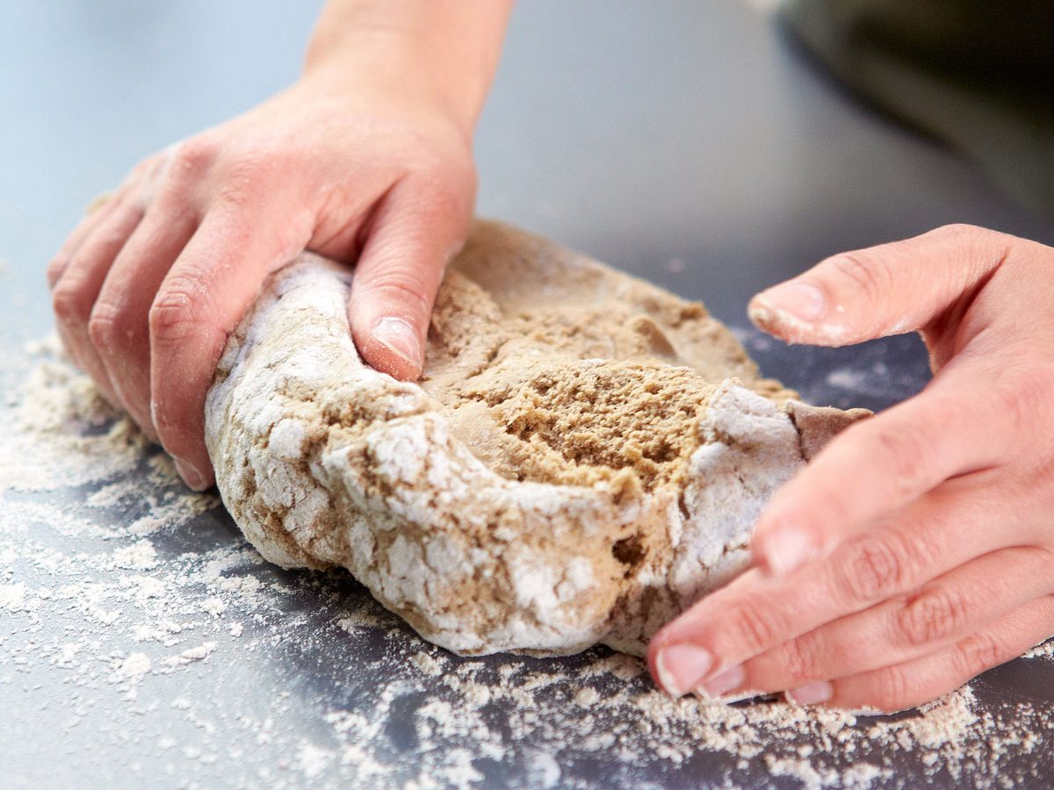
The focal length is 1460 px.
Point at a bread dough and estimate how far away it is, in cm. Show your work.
Location: (506, 448)
Edge pixels: (205, 427), (796, 469)
Apparent size = √((796 − 205)² + (469 − 427)²) = 592 px
Physical size ≈ 16.5 cm
Distance = focal length × physical size ÷ apparent size = 1460 × 16.5 ÷ 592 = 40.7 cm
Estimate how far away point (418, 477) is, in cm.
38.6
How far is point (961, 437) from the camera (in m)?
0.37
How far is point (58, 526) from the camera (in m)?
0.46
